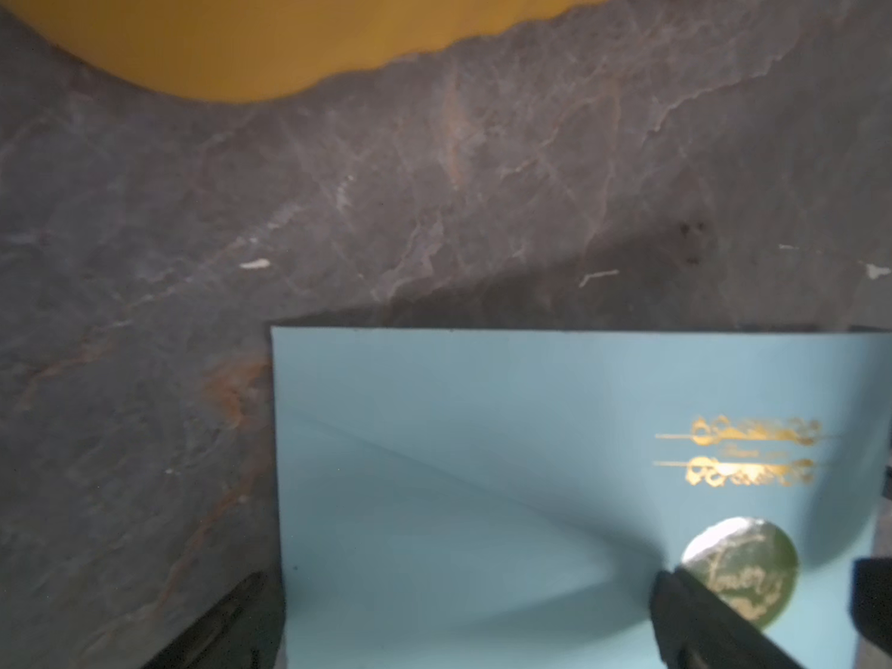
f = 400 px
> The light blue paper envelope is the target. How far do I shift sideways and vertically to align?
Shift it 7 millimetres to the right and 10 millimetres up.
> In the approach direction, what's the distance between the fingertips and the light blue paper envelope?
15 millimetres ahead.
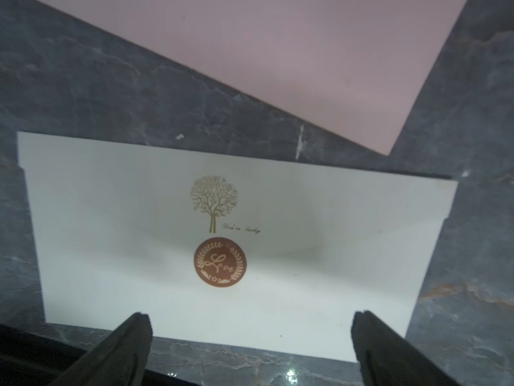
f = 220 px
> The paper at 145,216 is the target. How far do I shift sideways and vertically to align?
Shift it 59 millimetres to the left and 23 millimetres up.
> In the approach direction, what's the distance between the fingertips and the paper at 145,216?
43 millimetres ahead.
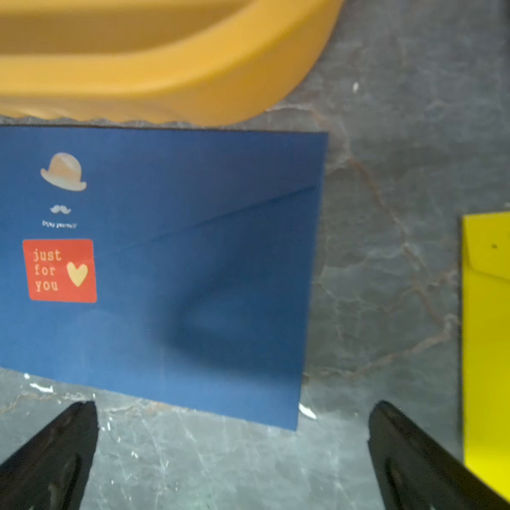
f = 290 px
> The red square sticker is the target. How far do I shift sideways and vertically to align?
Shift it 81 millimetres to the left and 26 millimetres up.
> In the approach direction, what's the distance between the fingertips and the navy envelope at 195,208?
49 millimetres ahead.
